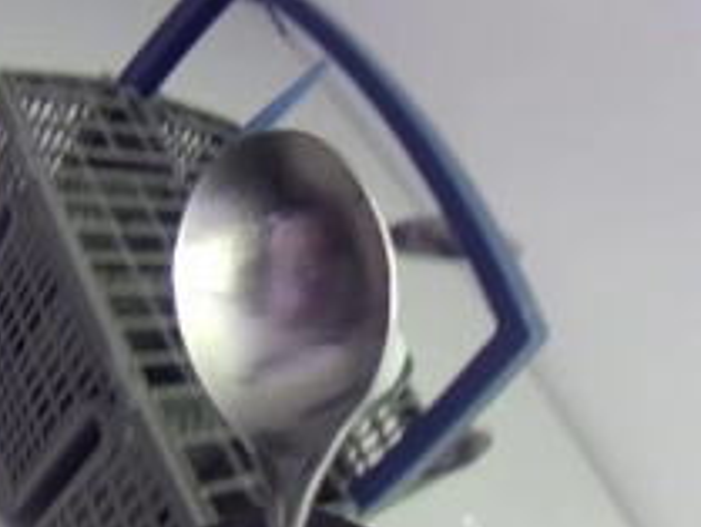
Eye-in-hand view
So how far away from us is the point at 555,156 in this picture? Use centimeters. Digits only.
79.3
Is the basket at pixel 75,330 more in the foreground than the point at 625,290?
yes
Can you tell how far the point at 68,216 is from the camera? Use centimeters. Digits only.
26.4
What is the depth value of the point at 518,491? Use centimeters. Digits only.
59.4
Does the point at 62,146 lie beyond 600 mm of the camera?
no
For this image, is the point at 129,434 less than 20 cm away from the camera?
no
